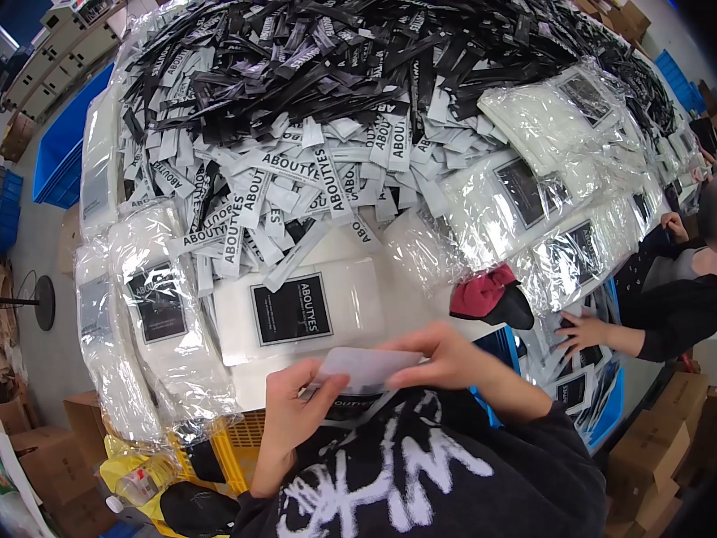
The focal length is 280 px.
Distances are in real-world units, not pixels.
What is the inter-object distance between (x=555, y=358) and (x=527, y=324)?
28.4cm

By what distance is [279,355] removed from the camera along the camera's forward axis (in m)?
0.35

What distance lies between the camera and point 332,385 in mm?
238

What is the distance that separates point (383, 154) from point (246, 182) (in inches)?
6.67

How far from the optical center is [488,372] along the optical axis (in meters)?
0.25

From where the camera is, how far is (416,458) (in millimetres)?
225

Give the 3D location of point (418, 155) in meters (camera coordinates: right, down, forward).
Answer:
(0.074, -0.138, 0.313)

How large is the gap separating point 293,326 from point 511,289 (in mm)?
319

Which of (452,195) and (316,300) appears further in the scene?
(316,300)

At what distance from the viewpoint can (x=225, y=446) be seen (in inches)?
15.90

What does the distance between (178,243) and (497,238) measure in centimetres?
39.7

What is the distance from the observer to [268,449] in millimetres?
245

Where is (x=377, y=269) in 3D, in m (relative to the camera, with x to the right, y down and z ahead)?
(0.027, 0.000, 0.377)

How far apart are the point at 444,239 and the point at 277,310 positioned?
23.9cm

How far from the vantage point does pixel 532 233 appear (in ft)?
0.98

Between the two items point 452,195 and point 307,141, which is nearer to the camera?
point 307,141

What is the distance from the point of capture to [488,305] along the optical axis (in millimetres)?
345

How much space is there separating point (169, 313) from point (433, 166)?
396mm

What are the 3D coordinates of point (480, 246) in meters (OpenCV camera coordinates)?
(0.150, -0.027, 0.316)

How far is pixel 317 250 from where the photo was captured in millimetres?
382
